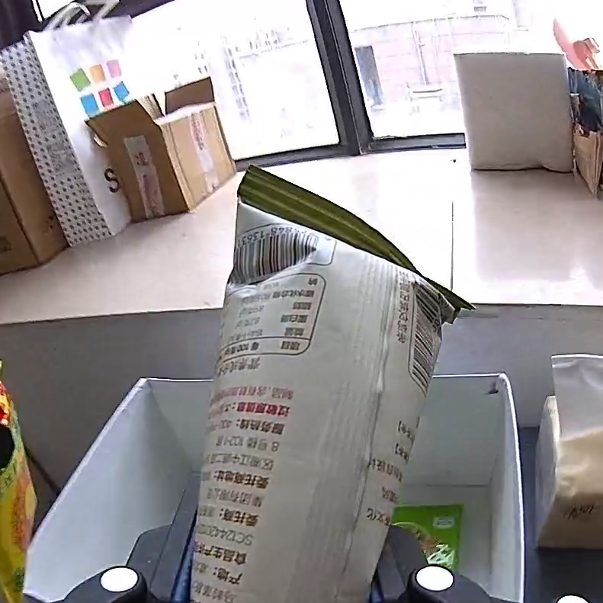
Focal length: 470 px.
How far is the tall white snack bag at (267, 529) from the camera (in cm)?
8.8
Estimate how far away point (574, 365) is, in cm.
26.2
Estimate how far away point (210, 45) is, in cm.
77.8
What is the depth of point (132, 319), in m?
0.486
